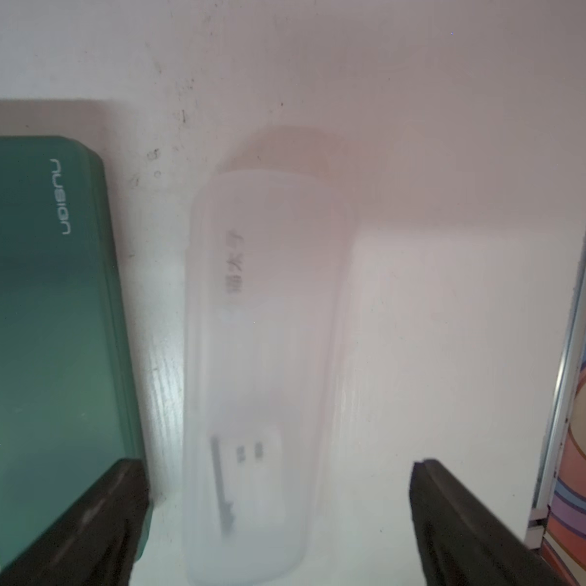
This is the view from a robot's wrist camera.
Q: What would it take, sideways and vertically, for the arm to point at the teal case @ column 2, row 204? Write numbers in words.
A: left eleven centimetres and up six centimetres
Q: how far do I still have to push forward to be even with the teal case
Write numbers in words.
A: seven centimetres
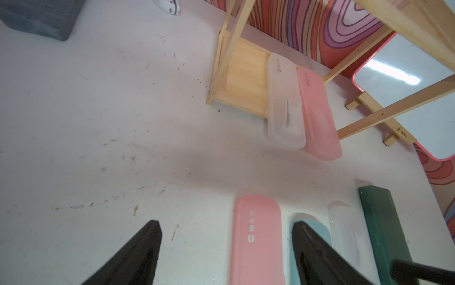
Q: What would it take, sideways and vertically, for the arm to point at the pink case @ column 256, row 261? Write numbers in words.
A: right four centimetres and down sixteen centimetres
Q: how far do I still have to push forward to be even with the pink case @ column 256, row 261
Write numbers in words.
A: seven centimetres
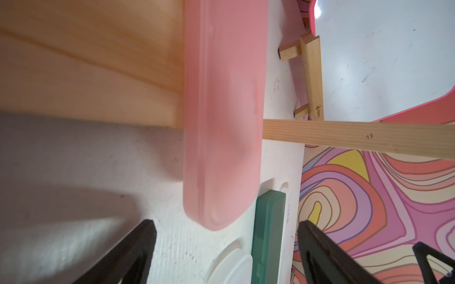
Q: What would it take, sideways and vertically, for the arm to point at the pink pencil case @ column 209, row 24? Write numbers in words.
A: left one centimetre and up ten centimetres
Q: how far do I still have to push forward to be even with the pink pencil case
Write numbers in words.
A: three centimetres
